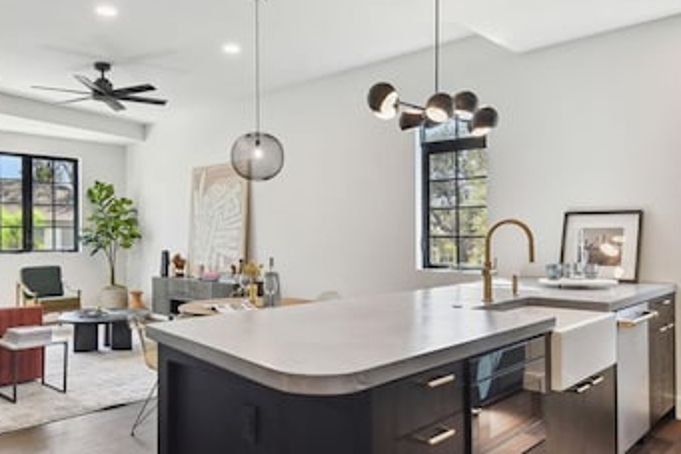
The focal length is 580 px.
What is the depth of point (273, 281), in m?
4.52
